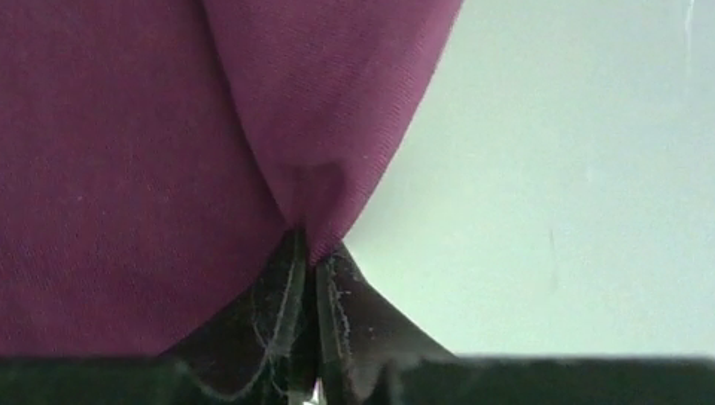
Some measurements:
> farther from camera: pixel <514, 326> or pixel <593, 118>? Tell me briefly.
Pixel <514, 326>, I'd say.
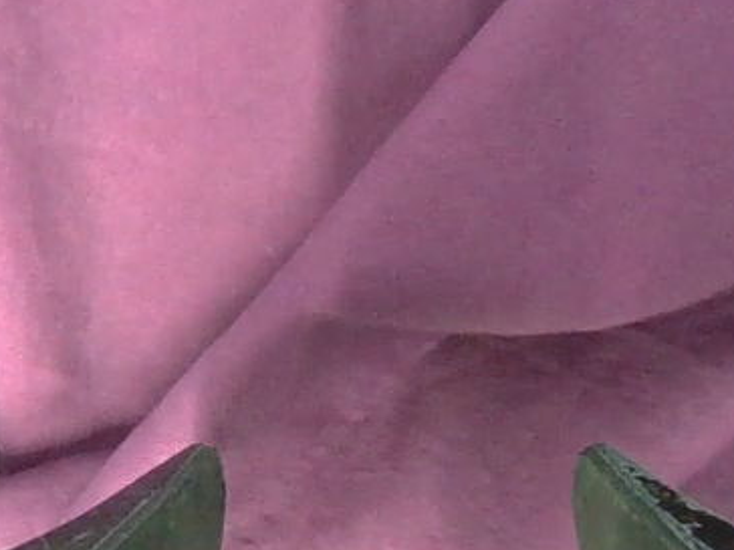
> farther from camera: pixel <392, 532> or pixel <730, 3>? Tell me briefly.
Pixel <392, 532>, I'd say.
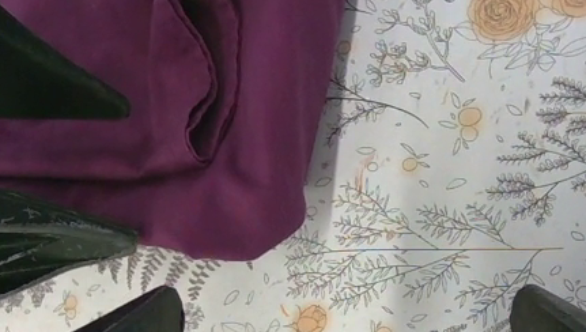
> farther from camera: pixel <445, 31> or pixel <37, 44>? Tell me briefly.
Pixel <445, 31>, I'd say.
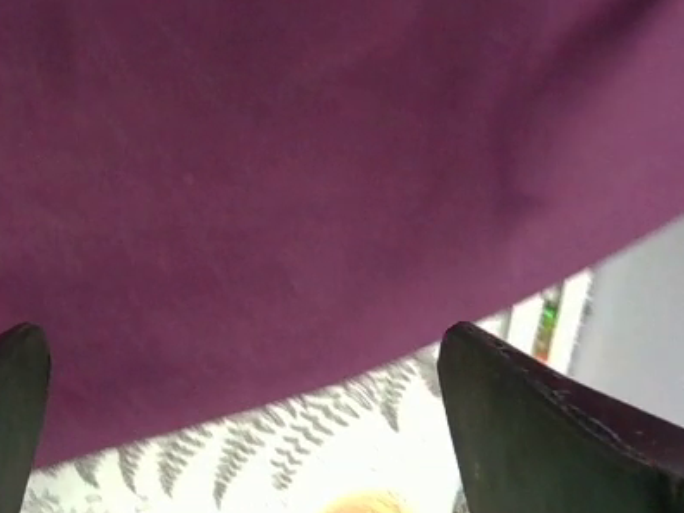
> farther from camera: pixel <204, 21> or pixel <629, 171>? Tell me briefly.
Pixel <629, 171>, I'd say.
